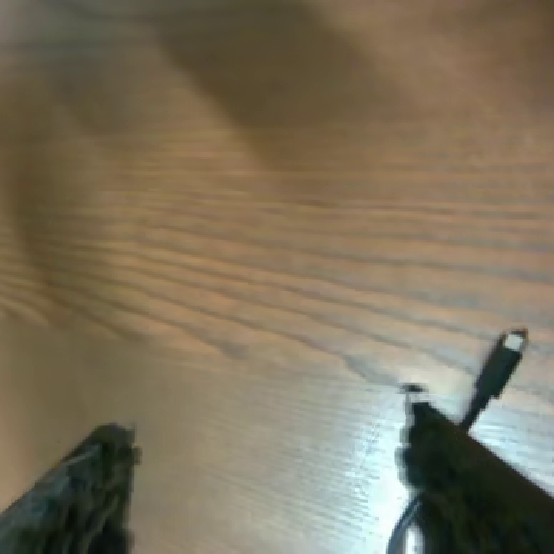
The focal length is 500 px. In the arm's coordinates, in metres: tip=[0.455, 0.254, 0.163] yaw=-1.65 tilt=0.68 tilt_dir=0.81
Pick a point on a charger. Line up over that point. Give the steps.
Charger: pixel (503, 357)
Going straight down, the gripper lands at: (441, 341)
Offset right in the picture ~ 0.026 m
Offset up in the picture ~ -0.004 m
Picture right, in the arm's axes = (cos(yaw), sin(yaw)) = (cos(-1.65), sin(-1.65)) = (-0.079, -0.997)
Picture up, in the arm's axes = (-sin(yaw), cos(yaw)) = (0.997, -0.079)
Move = offset right * picture right + offset up * picture up = 0.026 * (-0.079, -0.997) + (-0.004) * (0.997, -0.079) = (-0.006, -0.026) m
Target = tip + move = (0.455, 0.254) + (-0.006, -0.026) = (0.449, 0.228) m
Length of the move = sqrt((-0.006)**2 + (-0.026)**2) = 0.027 m
Lined up to begin with (within 0.02 m)? 0.027 >= 0.02, so no
